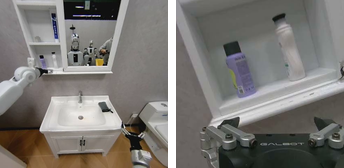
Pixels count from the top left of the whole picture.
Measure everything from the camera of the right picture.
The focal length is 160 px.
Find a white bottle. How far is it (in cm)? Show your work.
Pixel: (288, 49)
Edges: (279, 14), (298, 79)
Span in pixels = √((298 - 279)² + (79 - 14)²) = 68 px
Physical span ≈ 14.6 cm
Depth = focal length · physical span / span in pixels = 160 · 14.6 / 68 = 34.4 cm
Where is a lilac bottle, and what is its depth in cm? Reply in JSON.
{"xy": [239, 70], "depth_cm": 33.4}
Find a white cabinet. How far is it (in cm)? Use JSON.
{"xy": [260, 106], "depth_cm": 32.3}
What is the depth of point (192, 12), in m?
0.335
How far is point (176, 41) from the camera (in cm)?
38.1
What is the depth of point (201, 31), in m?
0.377
